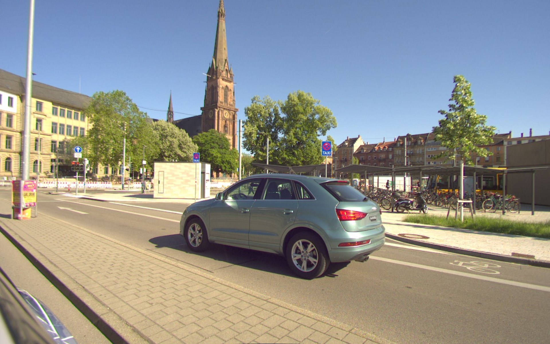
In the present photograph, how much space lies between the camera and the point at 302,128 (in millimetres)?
63432

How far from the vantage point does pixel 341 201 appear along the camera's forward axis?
4103 millimetres

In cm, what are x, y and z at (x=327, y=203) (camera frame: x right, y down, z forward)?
(84, 47, 422)

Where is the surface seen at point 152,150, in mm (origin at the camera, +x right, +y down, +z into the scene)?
(-26874, -4555, 65007)

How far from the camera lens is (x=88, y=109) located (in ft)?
210

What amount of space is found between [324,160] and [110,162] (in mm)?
48635

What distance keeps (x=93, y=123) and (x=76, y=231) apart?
7109 centimetres

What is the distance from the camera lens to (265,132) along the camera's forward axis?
6414cm

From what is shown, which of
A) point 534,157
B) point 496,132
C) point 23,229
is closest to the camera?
point 23,229

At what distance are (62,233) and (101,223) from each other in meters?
2.93

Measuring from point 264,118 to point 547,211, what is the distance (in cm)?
5230

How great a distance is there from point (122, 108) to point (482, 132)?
67.2 meters

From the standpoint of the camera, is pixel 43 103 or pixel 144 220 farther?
pixel 43 103

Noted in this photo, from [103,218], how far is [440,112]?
45.7 ft

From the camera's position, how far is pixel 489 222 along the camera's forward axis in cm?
1043

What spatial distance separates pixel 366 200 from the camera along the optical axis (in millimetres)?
3936

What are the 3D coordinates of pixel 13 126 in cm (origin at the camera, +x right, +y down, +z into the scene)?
(-5564, -932, 6190)

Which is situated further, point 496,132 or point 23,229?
point 496,132

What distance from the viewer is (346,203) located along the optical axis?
4.08 meters

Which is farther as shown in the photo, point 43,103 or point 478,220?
point 43,103

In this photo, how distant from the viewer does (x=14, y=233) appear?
7.16 metres

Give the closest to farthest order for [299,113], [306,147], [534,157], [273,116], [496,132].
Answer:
[496,132], [534,157], [306,147], [299,113], [273,116]

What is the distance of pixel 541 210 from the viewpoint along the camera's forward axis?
55.4 feet
